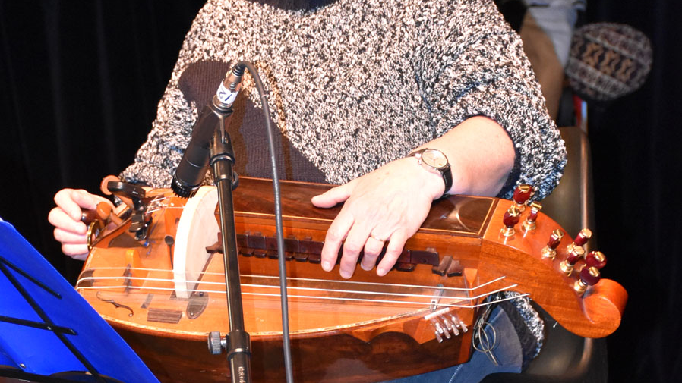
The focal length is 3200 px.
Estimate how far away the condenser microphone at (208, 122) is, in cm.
315.0
